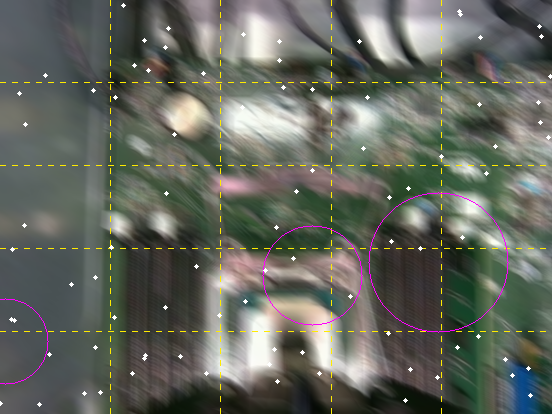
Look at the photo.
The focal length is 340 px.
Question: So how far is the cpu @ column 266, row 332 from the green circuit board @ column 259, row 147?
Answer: Approximately 9.0 cm.

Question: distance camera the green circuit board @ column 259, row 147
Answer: Approximately 17.4 cm.

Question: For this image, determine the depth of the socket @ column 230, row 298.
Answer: Approximately 16.7 cm.

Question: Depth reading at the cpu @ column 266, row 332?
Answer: Approximately 16.1 cm.

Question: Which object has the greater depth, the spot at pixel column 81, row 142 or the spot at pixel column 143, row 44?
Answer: The spot at pixel column 143, row 44.

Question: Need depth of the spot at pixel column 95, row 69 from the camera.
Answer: Approximately 16.3 cm.

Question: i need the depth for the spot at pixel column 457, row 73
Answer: Approximately 17.7 cm.

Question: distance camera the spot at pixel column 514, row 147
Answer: Approximately 17.6 cm.

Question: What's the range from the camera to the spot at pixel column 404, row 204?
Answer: Approximately 17.3 cm.

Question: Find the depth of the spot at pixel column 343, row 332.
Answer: Approximately 16.7 cm.

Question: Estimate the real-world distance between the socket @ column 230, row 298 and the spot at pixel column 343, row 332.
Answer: Approximately 5.8 cm.

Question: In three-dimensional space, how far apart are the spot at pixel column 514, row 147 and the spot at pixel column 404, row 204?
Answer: Approximately 6.6 cm.

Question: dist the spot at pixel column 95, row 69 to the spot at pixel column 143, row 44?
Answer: Approximately 4.0 cm.

